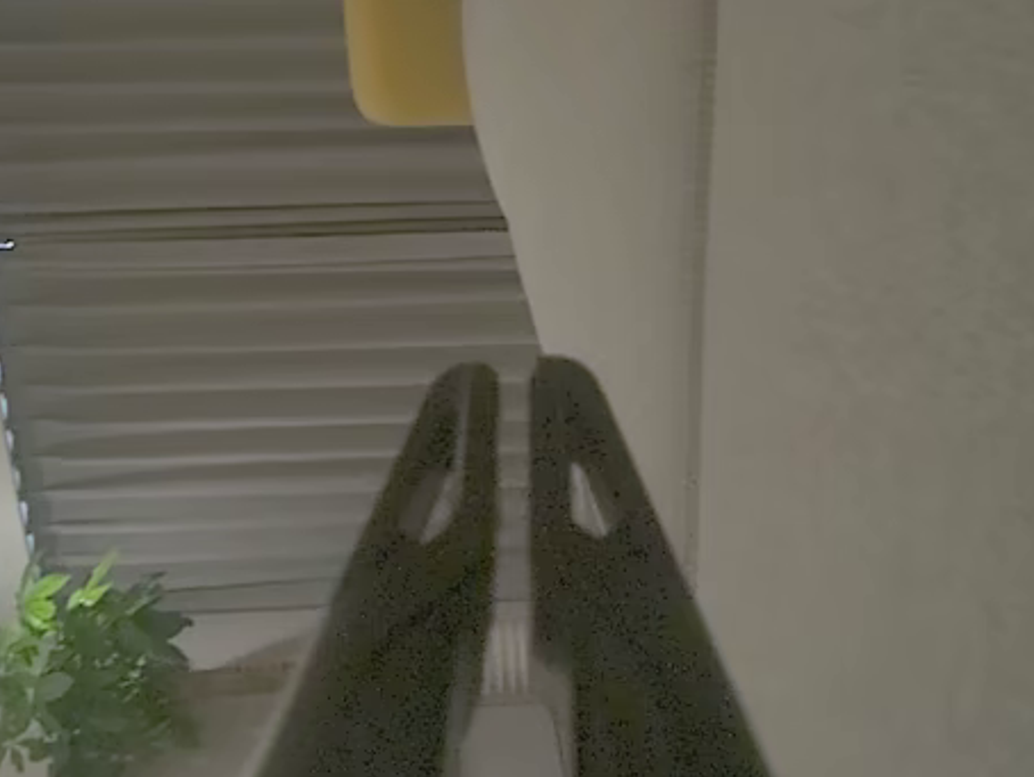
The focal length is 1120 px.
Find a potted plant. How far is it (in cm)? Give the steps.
Position in the image: (89, 721)
Endpoints: (19, 606), (151, 757)
Apparent size = sqrt((151 - 19)**2 + (757 - 606)**2) = 201 px
Actual size ~ 66.0 cm
Depth = focal length * actual size / apparent size = 1120 * 66.0 / 201 = 367.8 cm
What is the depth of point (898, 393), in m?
0.249
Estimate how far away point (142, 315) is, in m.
4.077
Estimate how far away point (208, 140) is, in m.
3.895
